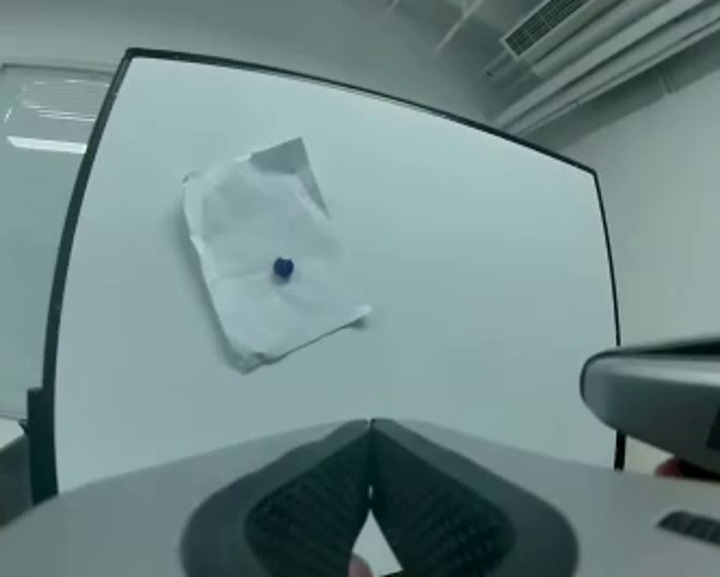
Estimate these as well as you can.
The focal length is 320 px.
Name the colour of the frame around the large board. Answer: Black
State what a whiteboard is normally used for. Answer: Writing and drawing with erasable markers
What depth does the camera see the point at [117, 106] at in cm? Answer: The picture puts the point at [117, 106] at a depth of 39.3 cm.
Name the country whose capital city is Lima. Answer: Lima is the capital of Peru.
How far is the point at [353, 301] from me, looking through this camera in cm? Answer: The point at [353, 301] has a depth from the camera of 48.9 cm.
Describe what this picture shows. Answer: A gripper faces a black-framed whiteboard with a crumpled sheet of white paper held on it by a small, round, dark blue object.
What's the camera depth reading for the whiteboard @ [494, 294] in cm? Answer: The range from the camera to the whiteboard @ [494, 294] is 58.4 cm.
